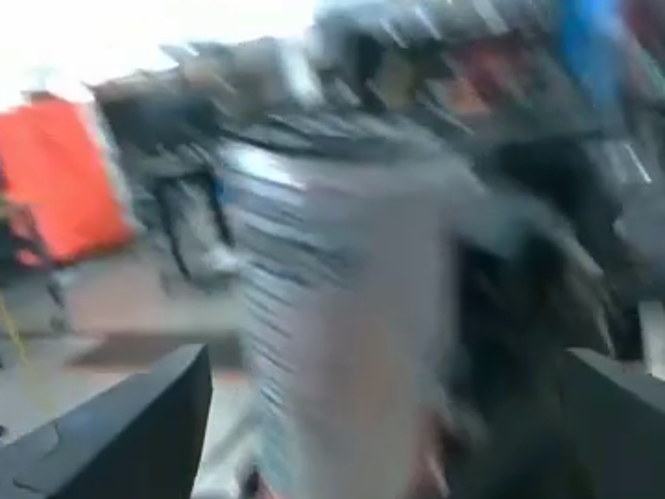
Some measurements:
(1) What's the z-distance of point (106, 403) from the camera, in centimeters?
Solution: about 8 cm
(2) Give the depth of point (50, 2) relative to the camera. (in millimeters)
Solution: about 4213 mm
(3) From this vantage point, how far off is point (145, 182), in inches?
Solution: about 173 in
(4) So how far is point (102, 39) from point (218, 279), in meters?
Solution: about 1.92 m
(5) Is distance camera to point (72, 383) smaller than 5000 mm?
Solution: yes
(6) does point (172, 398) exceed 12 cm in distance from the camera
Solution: no
